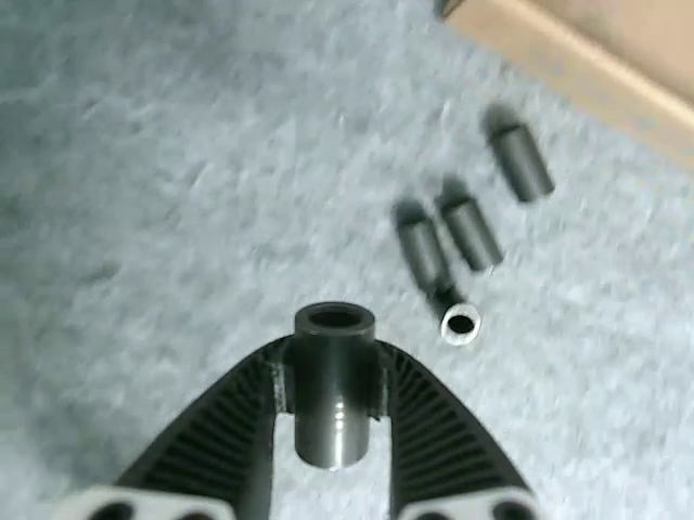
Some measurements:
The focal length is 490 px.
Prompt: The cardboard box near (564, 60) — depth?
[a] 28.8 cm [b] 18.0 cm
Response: [b] 18.0 cm

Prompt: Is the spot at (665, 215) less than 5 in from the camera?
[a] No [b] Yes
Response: [a] No

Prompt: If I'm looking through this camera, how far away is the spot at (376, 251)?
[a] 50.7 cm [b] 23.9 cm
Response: [b] 23.9 cm

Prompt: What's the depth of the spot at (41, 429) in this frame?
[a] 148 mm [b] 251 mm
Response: [b] 251 mm

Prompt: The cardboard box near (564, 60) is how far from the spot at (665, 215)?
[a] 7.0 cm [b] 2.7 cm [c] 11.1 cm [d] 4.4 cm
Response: [c] 11.1 cm

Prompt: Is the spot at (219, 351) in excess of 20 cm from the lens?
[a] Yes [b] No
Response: [a] Yes

